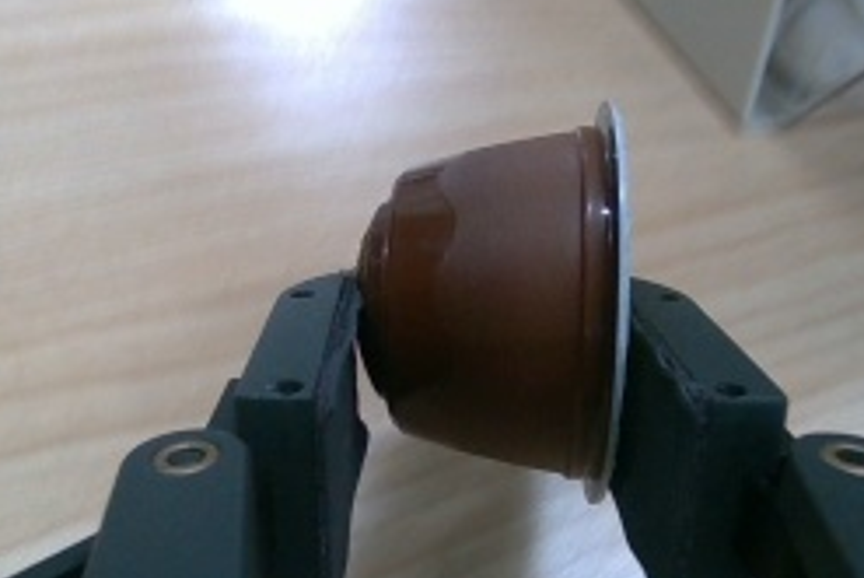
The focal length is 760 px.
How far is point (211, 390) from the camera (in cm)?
14.9
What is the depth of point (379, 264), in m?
0.10
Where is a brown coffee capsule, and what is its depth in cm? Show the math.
Pixel: (494, 257)
Edge pixels: (365, 303), (627, 303)
Size in the image = 627 - 365 = 262 px
Real size ~ 3.4 cm
Depth = focal length * real size / size in the image = 760 * 3.4 / 262 = 9.9 cm
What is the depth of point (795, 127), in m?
0.21
